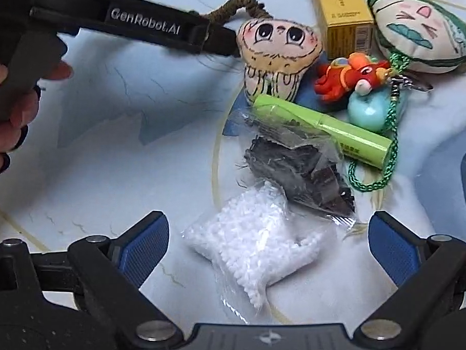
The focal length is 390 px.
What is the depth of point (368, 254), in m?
0.179
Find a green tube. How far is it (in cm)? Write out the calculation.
Position in the image: (362, 146)
Edges: (253, 102), (386, 154)
Size in pixels = √((386 − 253)² + (154 − 102)²) = 143 px
Physical size ≈ 7.9 cm
Distance from the camera = focal length × physical size / size in pixels = 390 × 7.9 / 143 = 21.5 cm
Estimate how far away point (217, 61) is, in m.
0.267
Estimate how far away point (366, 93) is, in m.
0.203
